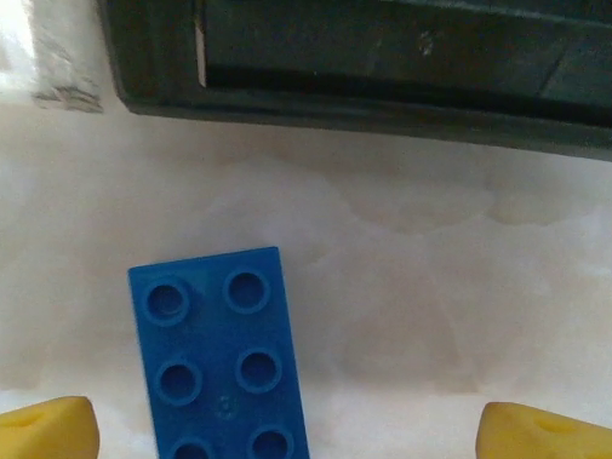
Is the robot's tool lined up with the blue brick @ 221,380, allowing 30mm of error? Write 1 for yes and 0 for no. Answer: 1
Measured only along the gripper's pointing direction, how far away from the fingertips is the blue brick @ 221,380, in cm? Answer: Approx. 0.7cm.
